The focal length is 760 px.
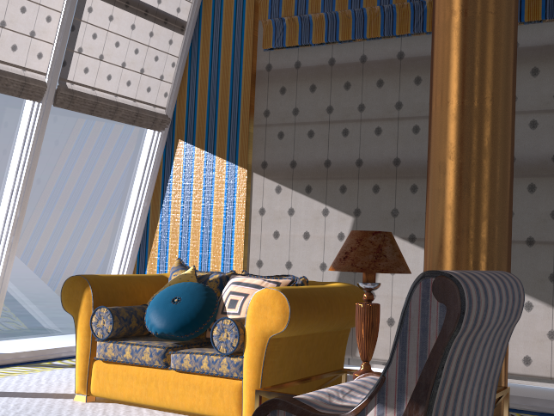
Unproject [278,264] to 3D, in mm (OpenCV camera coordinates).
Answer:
(19, 504, 6856)

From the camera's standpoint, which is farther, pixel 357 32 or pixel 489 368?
pixel 357 32

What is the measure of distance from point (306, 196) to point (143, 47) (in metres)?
2.02

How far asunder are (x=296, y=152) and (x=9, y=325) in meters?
25.6

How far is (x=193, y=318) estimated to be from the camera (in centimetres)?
476

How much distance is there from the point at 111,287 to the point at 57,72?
2100 mm

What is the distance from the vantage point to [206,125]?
7367 millimetres

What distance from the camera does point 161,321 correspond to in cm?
479

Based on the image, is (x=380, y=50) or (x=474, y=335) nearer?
(x=474, y=335)

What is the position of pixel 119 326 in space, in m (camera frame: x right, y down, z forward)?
(-1.00, 0.75, 4.98)

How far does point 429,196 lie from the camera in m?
4.30

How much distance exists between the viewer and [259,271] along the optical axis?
6.96m

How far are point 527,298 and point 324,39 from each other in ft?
9.31

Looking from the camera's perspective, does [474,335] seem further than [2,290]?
No

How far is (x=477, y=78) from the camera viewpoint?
4139mm

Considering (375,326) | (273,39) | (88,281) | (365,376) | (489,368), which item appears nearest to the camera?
(489,368)

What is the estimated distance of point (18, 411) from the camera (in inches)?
187

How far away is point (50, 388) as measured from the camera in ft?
18.2

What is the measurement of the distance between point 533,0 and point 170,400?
393cm

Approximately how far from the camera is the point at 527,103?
5.75m

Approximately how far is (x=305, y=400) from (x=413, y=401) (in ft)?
1.49

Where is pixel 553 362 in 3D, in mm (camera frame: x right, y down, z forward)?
(2056, 1150, 5496)

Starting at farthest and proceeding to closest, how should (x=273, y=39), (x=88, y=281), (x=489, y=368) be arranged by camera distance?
(x=273, y=39) → (x=88, y=281) → (x=489, y=368)
